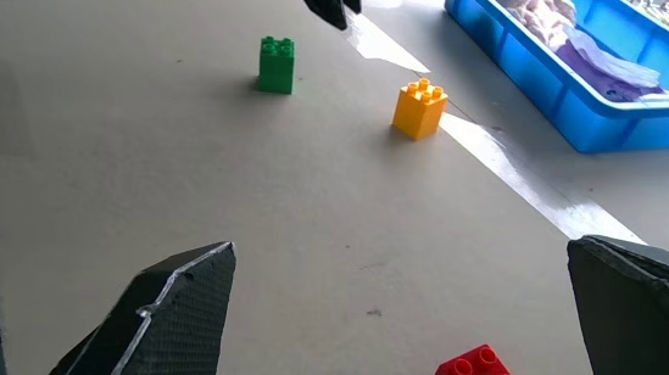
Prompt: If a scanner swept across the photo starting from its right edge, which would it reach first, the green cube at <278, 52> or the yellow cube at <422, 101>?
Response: the yellow cube

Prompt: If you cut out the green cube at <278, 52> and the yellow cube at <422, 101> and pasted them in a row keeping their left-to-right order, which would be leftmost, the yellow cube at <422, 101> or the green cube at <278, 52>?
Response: the green cube

